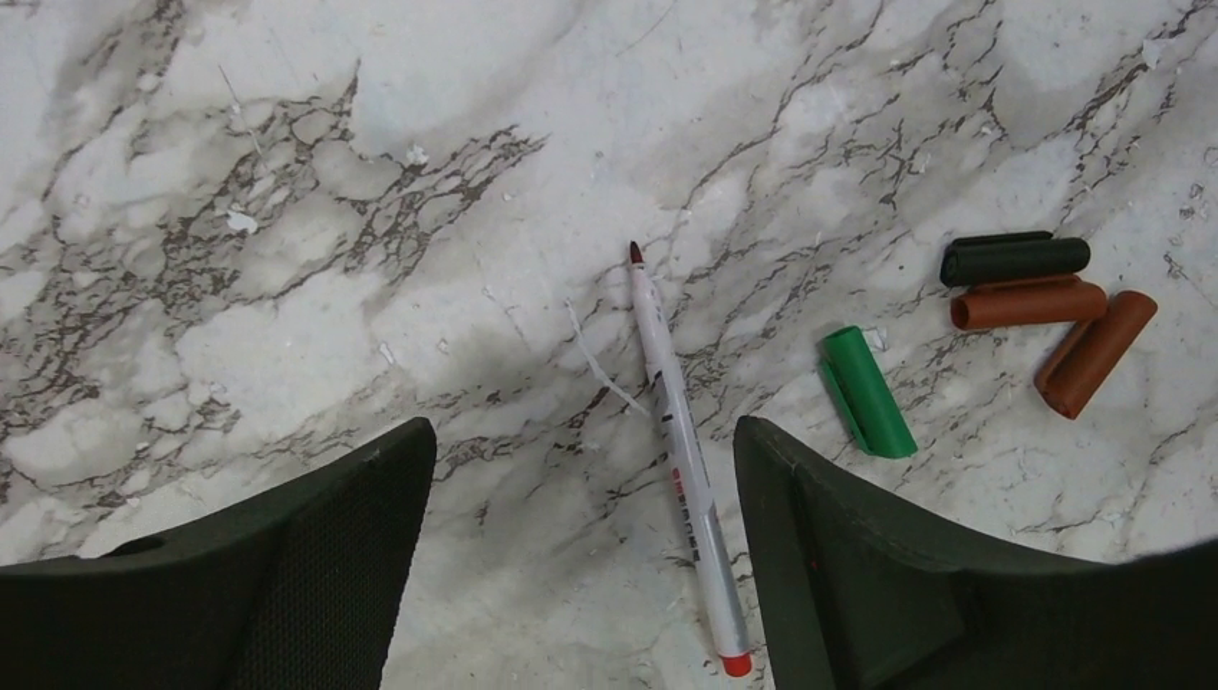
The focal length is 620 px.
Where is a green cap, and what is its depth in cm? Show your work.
Pixel: (861, 391)
Edge pixels: (832, 334), (893, 457)
Size in the image = √((893 − 832)² + (457 − 334)²) = 137 px
True size ≈ 4.1 cm
Depth = focal length × true size ÷ size in the image = 620 × 4.1 ÷ 137 = 18.6 cm
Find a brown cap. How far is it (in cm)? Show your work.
Pixel: (1072, 374)
Edge pixels: (1049, 404), (1134, 292)
Size in the image = √((1134 − 1049)² + (404 − 292)²) = 141 px
True size ≈ 4.2 cm
Depth = focal length × true size ÷ size in the image = 620 × 4.2 ÷ 141 = 18.5 cm
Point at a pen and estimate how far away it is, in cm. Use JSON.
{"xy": [704, 535], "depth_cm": 18.8}
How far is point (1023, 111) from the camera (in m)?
0.188
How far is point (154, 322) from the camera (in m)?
0.184
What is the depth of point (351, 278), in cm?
18.5
